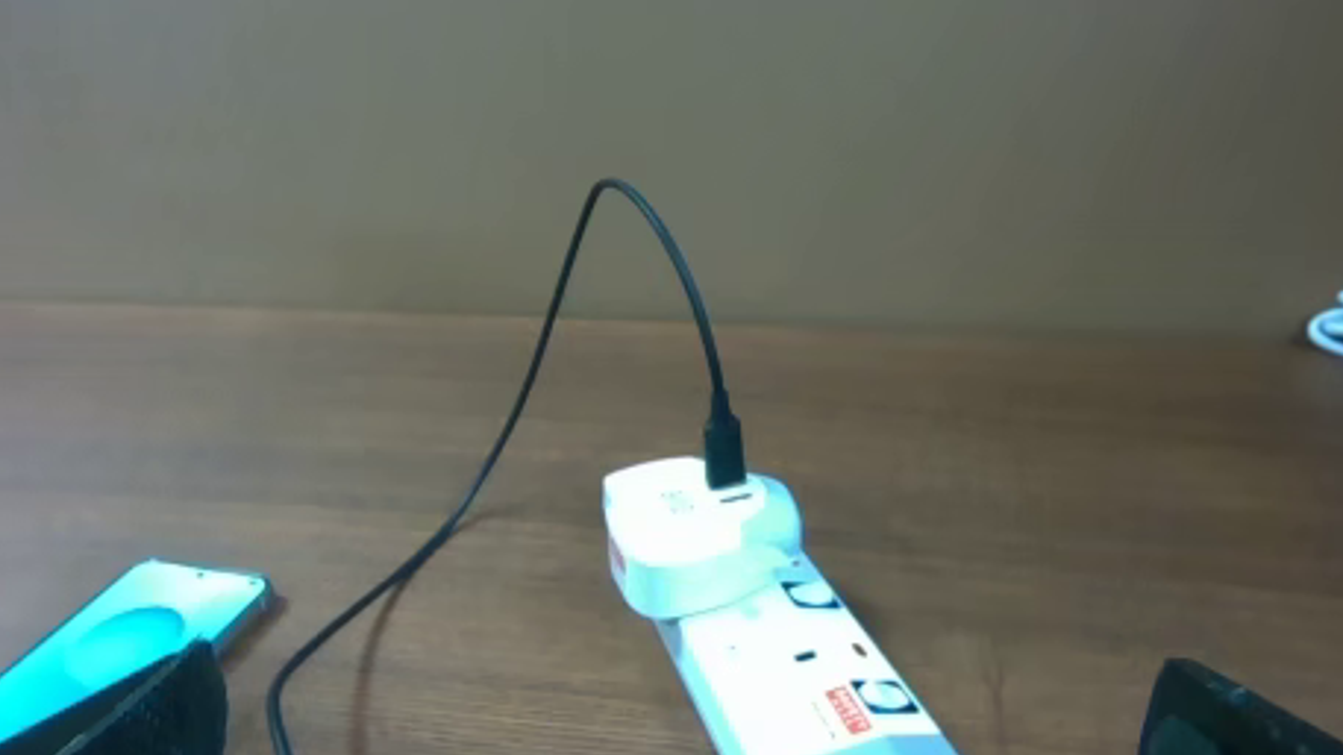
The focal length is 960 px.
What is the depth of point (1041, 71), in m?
0.559
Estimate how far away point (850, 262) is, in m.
0.626
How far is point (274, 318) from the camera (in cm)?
66.6
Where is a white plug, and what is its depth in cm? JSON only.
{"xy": [703, 542], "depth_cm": 34.0}
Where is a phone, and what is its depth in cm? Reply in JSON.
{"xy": [168, 606], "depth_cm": 37.9}
